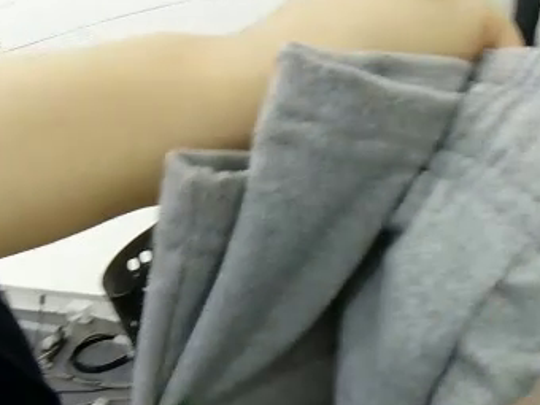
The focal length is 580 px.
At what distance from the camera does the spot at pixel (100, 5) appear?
1933 millimeters
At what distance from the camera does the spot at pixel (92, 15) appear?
1963 millimeters
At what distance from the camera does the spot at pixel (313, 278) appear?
144 millimeters
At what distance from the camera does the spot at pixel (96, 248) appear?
1331 millimeters
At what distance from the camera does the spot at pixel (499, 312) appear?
127 millimeters
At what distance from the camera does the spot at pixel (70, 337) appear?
2498 millimeters
